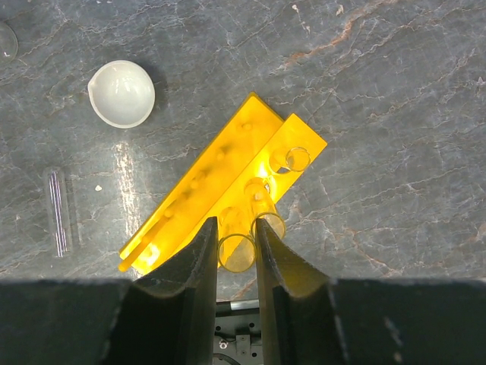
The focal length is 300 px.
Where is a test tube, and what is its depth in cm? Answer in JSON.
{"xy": [53, 176], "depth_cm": 32.5}
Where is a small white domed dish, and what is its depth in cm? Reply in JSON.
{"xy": [120, 87], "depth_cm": 30.1}
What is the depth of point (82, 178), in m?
0.327
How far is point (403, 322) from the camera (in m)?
0.031
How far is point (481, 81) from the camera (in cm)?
32.8
